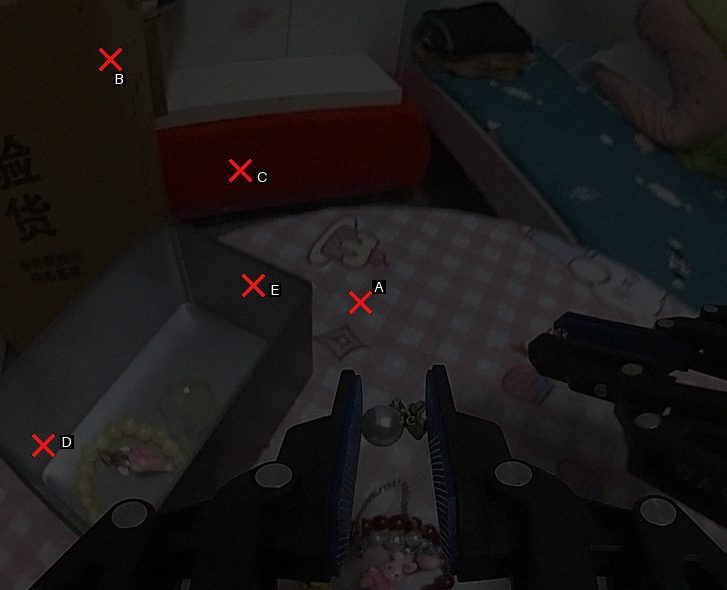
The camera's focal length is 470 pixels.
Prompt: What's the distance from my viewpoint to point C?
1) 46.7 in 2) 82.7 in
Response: 1) 46.7 in

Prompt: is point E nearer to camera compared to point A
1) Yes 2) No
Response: 1) Yes

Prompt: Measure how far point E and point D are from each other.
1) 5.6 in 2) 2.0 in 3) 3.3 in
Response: 1) 5.6 in

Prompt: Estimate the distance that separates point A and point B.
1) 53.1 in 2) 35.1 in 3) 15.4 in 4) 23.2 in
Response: 4) 23.2 in

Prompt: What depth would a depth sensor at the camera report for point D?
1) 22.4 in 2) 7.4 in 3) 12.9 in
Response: 2) 7.4 in

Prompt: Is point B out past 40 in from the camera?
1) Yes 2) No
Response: 2) No

